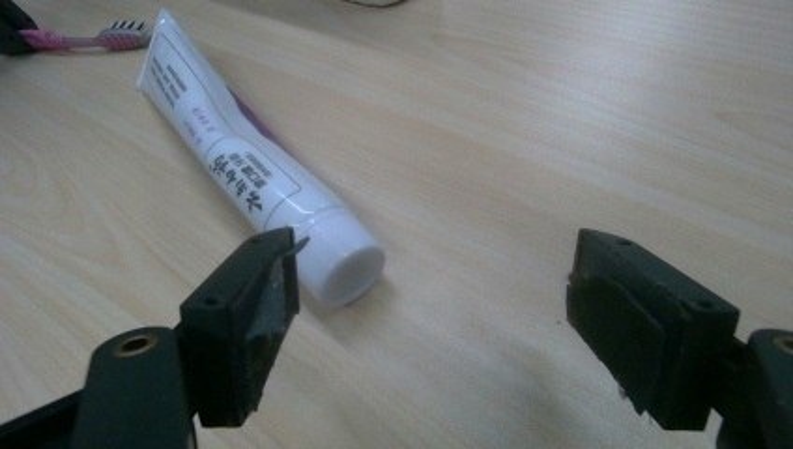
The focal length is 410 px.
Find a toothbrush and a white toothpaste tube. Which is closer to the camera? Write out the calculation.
Toothbrush: at (124, 36), depth ≈ 26.1 cm
White toothpaste tube: at (275, 191), depth ≈ 13.7 cm
Comparison: 13.7 < 26.1
Closer to the camera: white toothpaste tube
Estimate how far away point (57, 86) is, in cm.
25.0
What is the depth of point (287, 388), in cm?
13.0
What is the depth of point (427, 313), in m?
0.14
